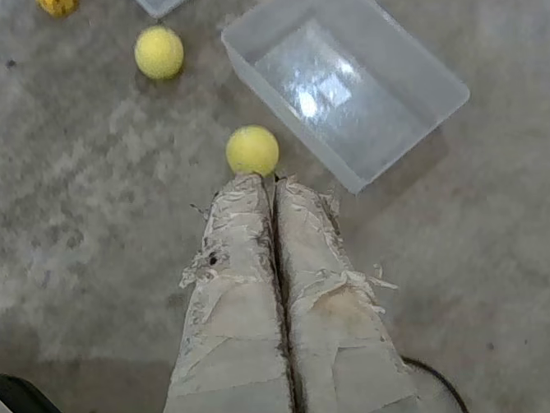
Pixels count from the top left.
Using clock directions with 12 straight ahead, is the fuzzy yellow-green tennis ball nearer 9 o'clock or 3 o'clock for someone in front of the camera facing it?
3 o'clock
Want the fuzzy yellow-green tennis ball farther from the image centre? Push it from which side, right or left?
right
